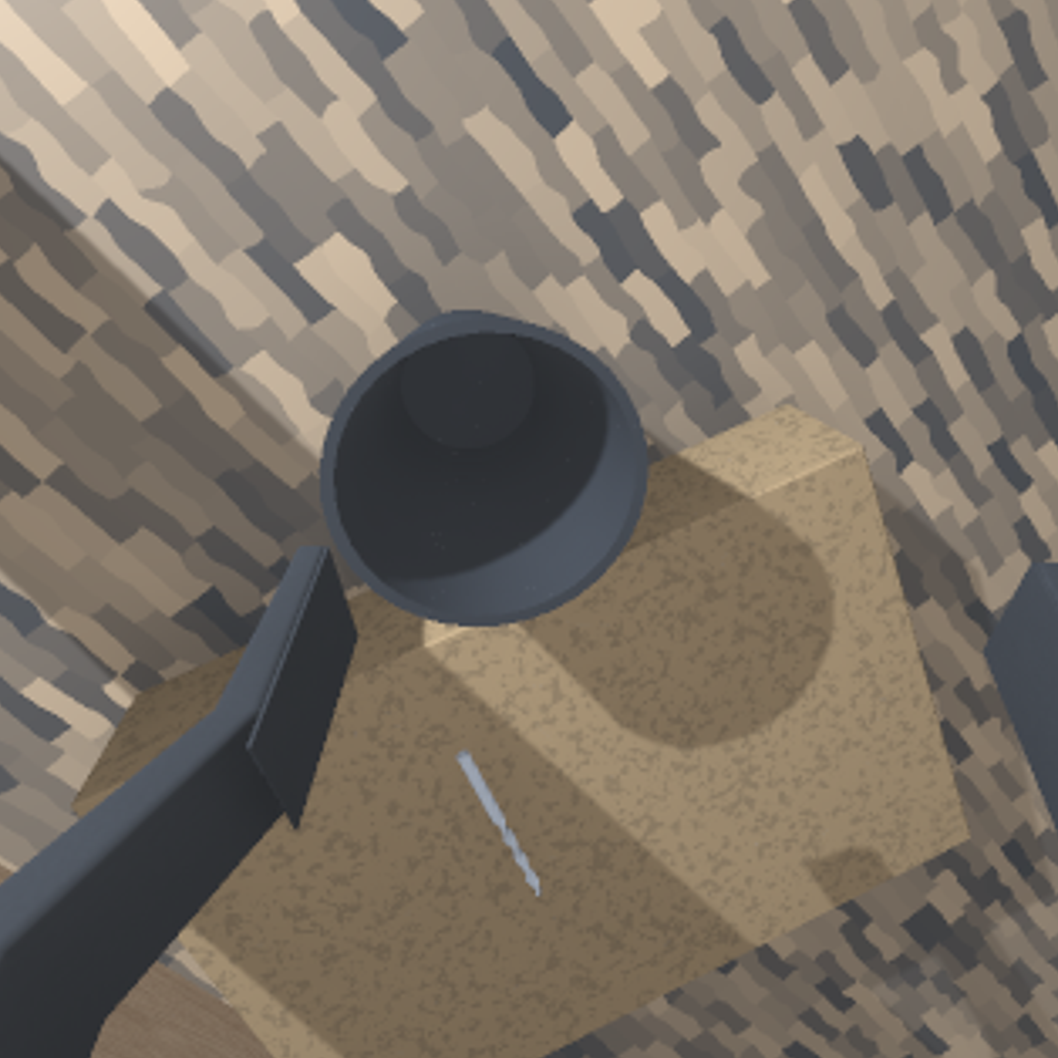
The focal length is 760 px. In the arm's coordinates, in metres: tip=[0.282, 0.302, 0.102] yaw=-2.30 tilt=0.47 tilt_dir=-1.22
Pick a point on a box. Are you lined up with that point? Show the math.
Box: pixel (608, 766)
Going straight down, the gripper lands at: (550, 404)
Gap right in the image ≈ 0.014 m
Gap up in the image ≈ -0.116 m
Image right, in the arm's axes = (cos(yaw), sin(yaw)) = (cos(-2.30), sin(-2.30)) = (-0.666, -0.746)
Image up, in the arm's axes = (-sin(yaw), cos(yaw)) = (0.746, -0.666)
Move = gap right × image right + gap up × image up = 0.014 × (-0.666, -0.746) + (-0.116) × (0.746, -0.666) = (-0.096, 0.067) m
Target = tip + move = (0.282, 0.302) + (-0.096, 0.067) = (0.186, 0.369) m
Distance to move = √((-0.096)² + 0.067²) = 0.117 m
Lined up (within 0.02 m)? 0.117 ≥ 0.02, so no
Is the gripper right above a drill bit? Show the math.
Drill bit: pixel (496, 817)
Going straight down, the gripper lands at: (550, 404)
Gap right in the image ≈ -0.023 m
Gap up in the image ≈ -0.127 m
Image right, in the arm's axes = (cos(yaw), sin(yaw)) = (cos(-2.30), sin(-2.30)) = (-0.666, -0.746)
Image up, in the arm's axes = (-sin(yaw), cos(yaw)) = (0.746, -0.666)
Move = gap right × image right + gap up × image up = -0.023 × (-0.666, -0.746) + (-0.127) × (0.746, -0.666) = (-0.079, 0.102) m
Target = tip + move = (0.282, 0.302) + (-0.079, 0.102) = (0.203, 0.404) m
Distance to move = √((-0.079)² + 0.102²) = 0.129 m
Lined up (within 0.02 m)? 0.129 ≥ 0.02, so no
